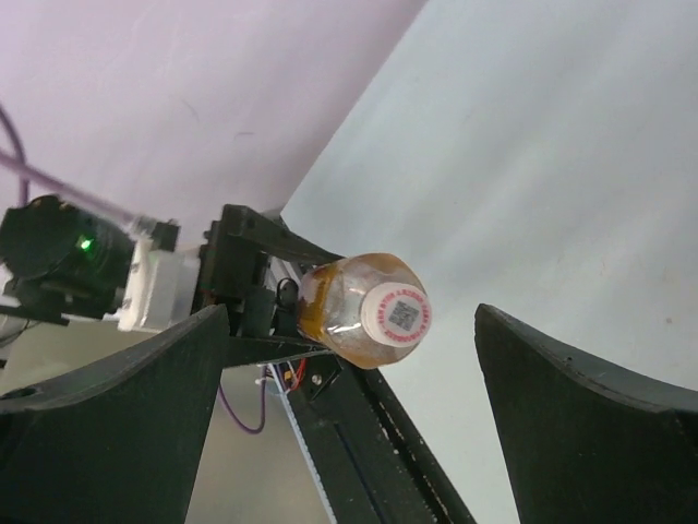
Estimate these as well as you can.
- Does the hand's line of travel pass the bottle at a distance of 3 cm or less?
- no
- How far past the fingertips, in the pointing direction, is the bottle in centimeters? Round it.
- About 4 cm.
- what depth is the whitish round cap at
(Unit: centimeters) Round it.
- It's about 21 cm away.
